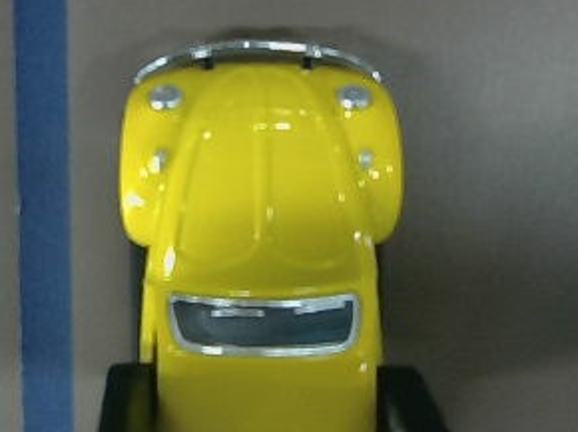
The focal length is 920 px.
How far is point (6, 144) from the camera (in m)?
0.175
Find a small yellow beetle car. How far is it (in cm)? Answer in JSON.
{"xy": [262, 146], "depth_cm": 14.7}
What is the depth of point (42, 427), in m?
0.182
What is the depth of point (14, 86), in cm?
17.3
